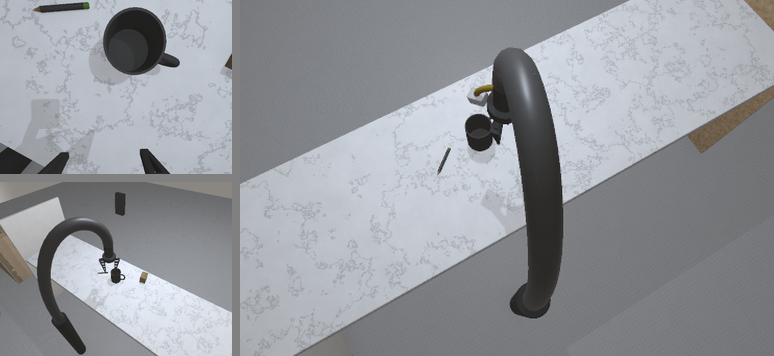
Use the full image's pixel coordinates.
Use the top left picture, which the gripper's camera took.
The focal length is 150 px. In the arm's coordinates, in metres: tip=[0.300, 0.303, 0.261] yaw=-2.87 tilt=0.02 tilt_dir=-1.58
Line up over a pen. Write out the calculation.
Pen: at (62, 7)
Going straight down, the gripper lands at: (110, 101)
Error right in the image ≈ -0.068 m
Error up in the image ≈ 0.156 m
Image right, in the arm's axes = (cos(yaw), sin(yaw)) = (cos(-2.87), sin(-2.87)) = (-0.963, -0.268)
Image up, in the arm's axes = (-sin(yaw), cos(yaw)) = (0.268, -0.963)
Move = error right * image right + error up * image up = -0.068 * (-0.963, -0.268) + 0.156 * (0.268, -0.963) = (0.107, -0.132) m
New position = tip + move = (0.300, 0.303) + (0.107, -0.132) = (0.407, 0.171) m
Length of the move = sqrt(0.107^2 + (-0.132)^2) = 0.170 m
Lined up before the move (within 0.02 m)? 0.170 >= 0.02, so no
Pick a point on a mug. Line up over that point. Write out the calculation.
Mug: at (136, 42)
Going straight down, the gripper lands at: (110, 101)
Error right in the image ≈ 0.050 m
Error up in the image ≈ 0.102 m
Image right, in the arm's axes = (cos(yaw), sin(yaw)) = (cos(-2.87), sin(-2.87)) = (-0.963, -0.268)
Image up, in the arm's axes = (-sin(yaw), cos(yaw)) = (0.268, -0.963)
Move = error right * image right + error up * image up = 0.050 * (-0.963, -0.268) + 0.102 * (0.268, -0.963) = (-0.021, -0.112) m
New position = tip + move = (0.300, 0.303) + (-0.021, -0.112) = (0.279, 0.191) m
Length of the move = sqrt((-0.021)^2 + (-0.112)^2) = 0.114 m
Lined up before the move (within 0.02 m)? 0.114 >= 0.02, so no
